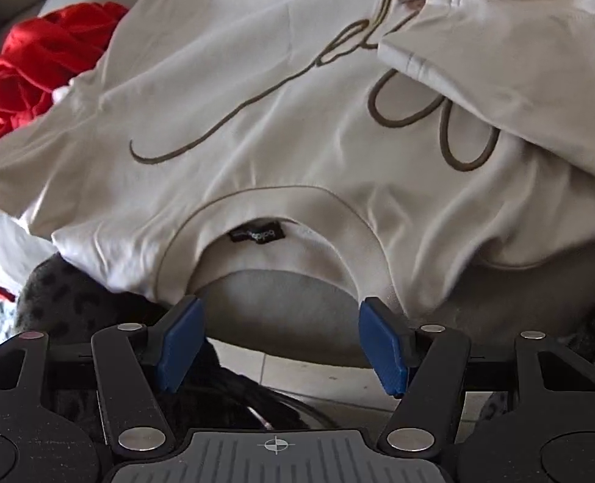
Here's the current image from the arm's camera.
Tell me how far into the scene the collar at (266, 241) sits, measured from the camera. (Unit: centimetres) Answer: 23.7 cm
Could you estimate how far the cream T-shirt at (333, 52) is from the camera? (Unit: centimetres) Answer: 25.9 cm
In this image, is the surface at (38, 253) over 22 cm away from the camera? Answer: Yes
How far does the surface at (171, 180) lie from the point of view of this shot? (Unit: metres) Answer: 0.280 m
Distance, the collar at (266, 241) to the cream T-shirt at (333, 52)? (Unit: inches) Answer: 4.8 in
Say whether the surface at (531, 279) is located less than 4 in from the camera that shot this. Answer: No
